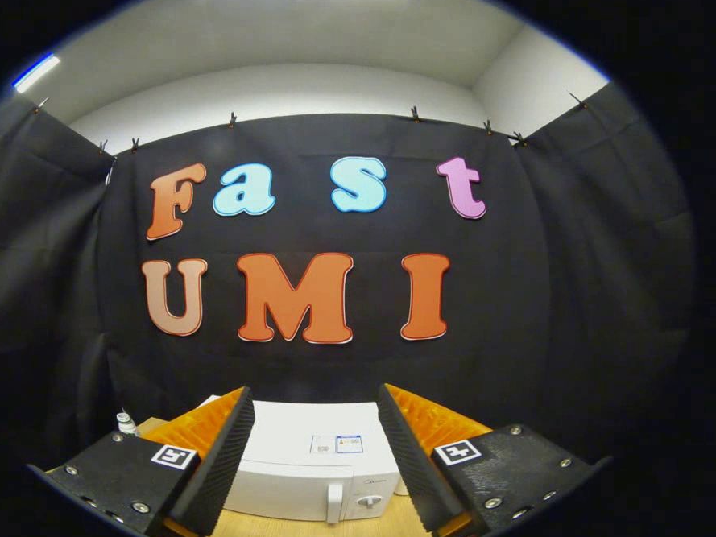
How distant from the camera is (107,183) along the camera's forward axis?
0.737 metres

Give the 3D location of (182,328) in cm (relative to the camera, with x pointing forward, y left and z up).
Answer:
(71.6, 57.8, -22.6)

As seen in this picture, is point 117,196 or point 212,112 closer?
point 117,196

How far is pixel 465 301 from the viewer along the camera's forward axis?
30.89 inches

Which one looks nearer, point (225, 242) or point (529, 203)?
point (225, 242)

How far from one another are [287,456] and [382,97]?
1.438 metres

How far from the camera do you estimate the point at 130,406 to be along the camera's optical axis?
631 millimetres

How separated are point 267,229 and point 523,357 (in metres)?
1.025

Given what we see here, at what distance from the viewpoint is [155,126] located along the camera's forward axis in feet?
3.005

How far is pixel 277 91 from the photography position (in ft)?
3.159

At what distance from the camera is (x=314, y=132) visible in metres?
0.855

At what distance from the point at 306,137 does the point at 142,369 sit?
119.3cm

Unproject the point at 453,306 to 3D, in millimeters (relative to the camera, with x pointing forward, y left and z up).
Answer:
(779, -302, -129)

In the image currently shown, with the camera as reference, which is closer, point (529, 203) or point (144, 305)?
point (144, 305)

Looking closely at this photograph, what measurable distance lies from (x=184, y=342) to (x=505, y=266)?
113.5 cm

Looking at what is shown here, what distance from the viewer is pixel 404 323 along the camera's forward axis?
0.761m

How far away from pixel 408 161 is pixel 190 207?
798 mm

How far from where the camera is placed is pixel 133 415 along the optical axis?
2.047 feet

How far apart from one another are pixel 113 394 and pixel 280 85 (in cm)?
184.1

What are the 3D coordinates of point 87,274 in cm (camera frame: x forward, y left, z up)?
(60.0, 101.1, -0.4)

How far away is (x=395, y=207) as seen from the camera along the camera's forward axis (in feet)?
2.681
